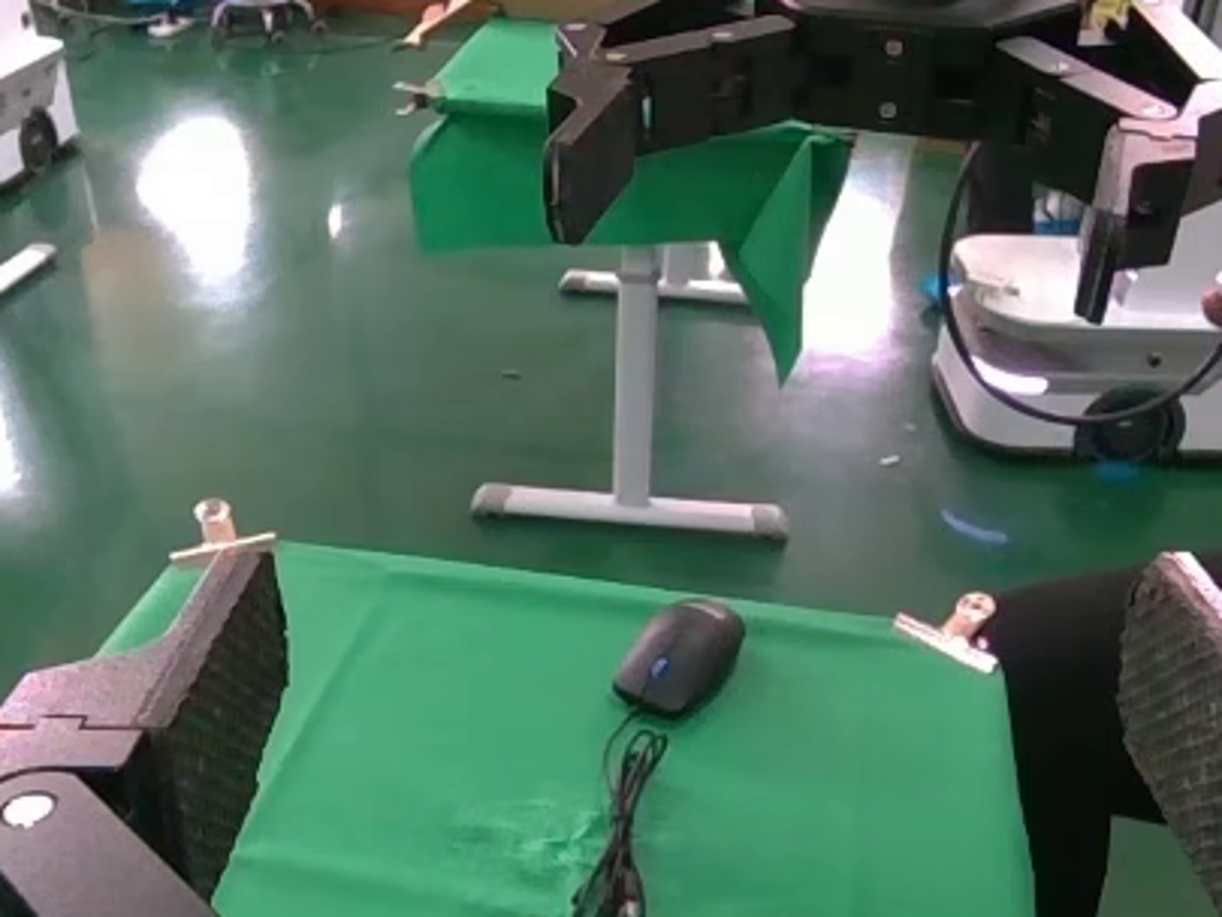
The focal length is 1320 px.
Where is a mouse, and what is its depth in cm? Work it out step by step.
Position in the image: (680, 662)
Edges: (641, 632), (723, 682)
Apparent size = sqrt((723 - 641)**2 + (682 - 632)**2) = 96 px
Physical size ~ 6.1 cm
Depth = focal length * physical size / apparent size = 1320 * 6.1 / 96 = 83.9 cm
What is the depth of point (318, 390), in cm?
280.1
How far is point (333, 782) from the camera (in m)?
0.761
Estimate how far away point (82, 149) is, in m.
4.011
